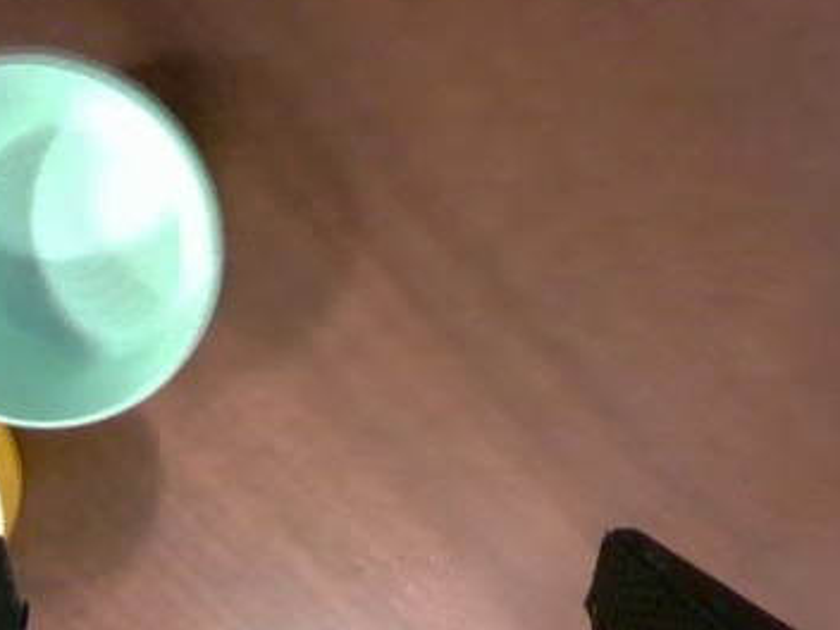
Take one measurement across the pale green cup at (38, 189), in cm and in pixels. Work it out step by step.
Real size ≈ 12.4 cm
Opposite edges: (38, 53), (38, 425)
Size in the image = 425 - 53 = 372 px
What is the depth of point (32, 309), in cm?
30.8
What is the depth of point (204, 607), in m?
0.327
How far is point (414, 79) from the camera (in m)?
0.294
